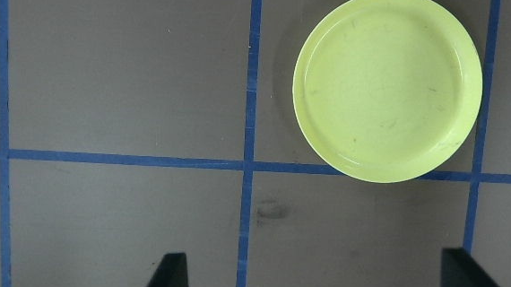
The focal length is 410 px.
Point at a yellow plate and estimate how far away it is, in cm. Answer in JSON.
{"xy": [386, 89], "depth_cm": 41.7}
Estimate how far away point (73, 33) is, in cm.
40.2
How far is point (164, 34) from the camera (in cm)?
40.6
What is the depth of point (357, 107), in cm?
41.8
